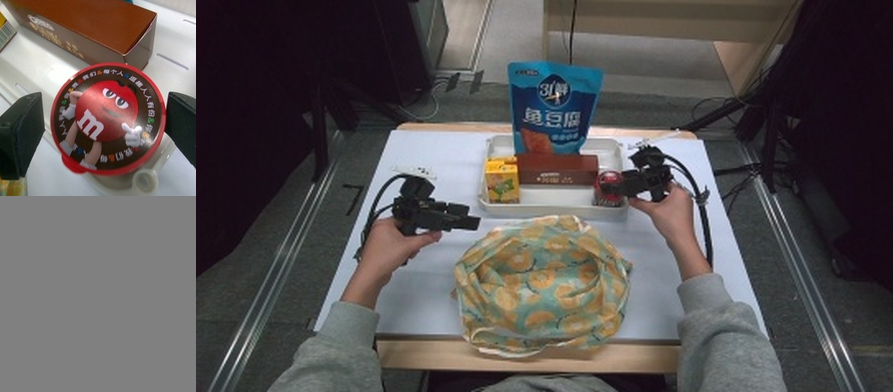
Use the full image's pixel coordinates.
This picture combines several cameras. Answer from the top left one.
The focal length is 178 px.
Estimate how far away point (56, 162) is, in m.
0.168
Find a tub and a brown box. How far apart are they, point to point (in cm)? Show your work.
Tub: pixel (107, 118), depth: about 8.4 cm
Brown box: pixel (85, 24), depth: about 15.1 cm
Gap across the image: about 7.4 cm
Depth gap = 15.1 - 8.4 = 6.7 cm
Total distance = sqrt(gap across the image^2 + depth gap^2) = sqrt(7.4^2 + 6.7^2) = 10.0 cm
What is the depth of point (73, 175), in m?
0.161
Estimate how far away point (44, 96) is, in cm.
19.7
